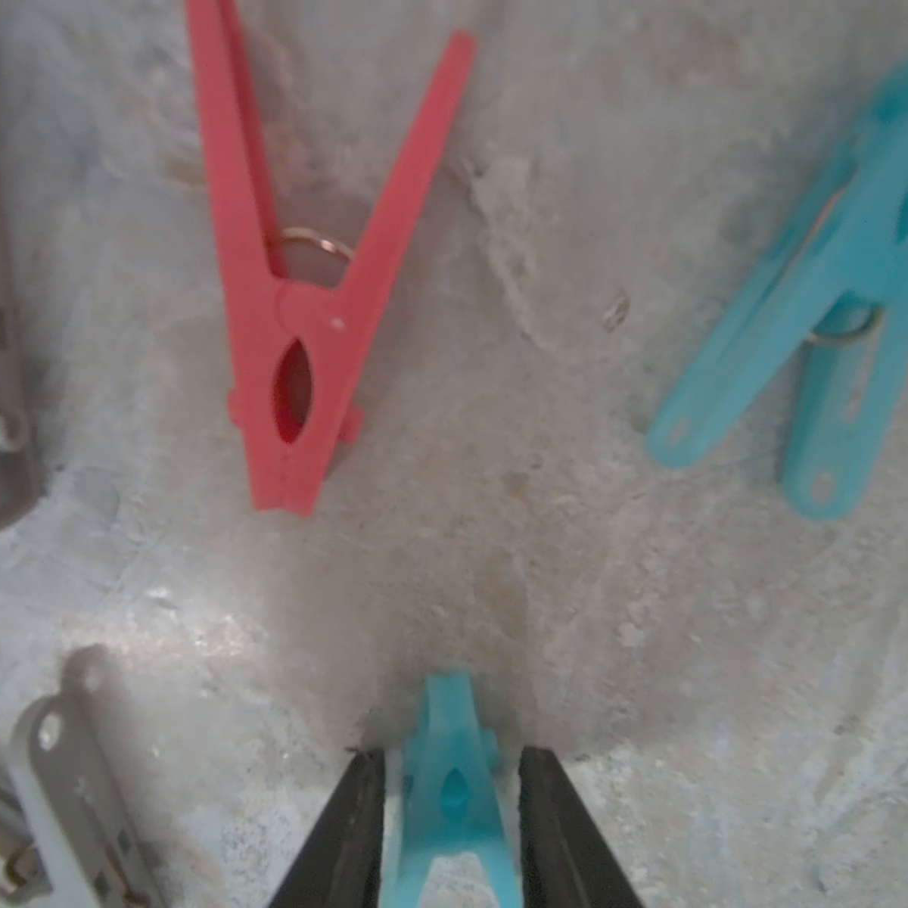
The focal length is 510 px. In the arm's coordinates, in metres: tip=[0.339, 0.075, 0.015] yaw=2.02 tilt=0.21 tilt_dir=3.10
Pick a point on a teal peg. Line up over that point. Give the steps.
Teal peg: at (455, 793)
Going straight down, the gripper lands at: (454, 772)
Offset right in the picture ≈ -0.001 m
Offset up in the picture ≈ 0.005 m, ignoring height (the point only appears below the landing spot because of the viewpoint)
Picture right, in the arm's axes = (cos(yaw), sin(yaw)) = (cos(2.02), sin(2.02)) = (-0.434, 0.901)
Picture up, in the arm's axes = (-sin(yaw), cos(yaw)) = (-0.901, -0.434)
Move = offset right * picture right + offset up * picture up = -0.001 * (-0.434, 0.901) + 0.005 * (-0.901, -0.434) = (-0.004, -0.003) m
Target = tip + move = (0.339, 0.075) + (-0.004, -0.003) = (0.335, 0.072) m
Distance to move = sqrt((-0.004)^2 + (-0.003)^2) = 0.005 m
Already lined up (within 0.02 m)? 0.005 < 0.02, so yes
